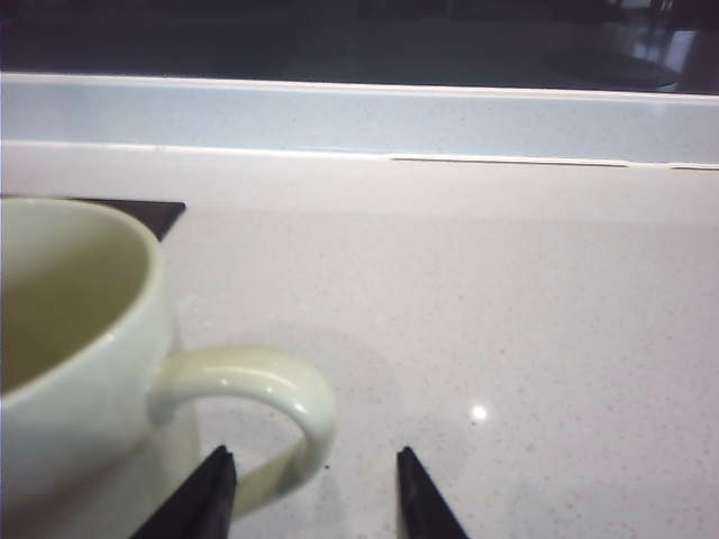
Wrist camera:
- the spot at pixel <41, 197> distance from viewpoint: 352 mm.
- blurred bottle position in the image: No blurred bottle in this image.
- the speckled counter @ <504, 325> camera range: 245 mm.
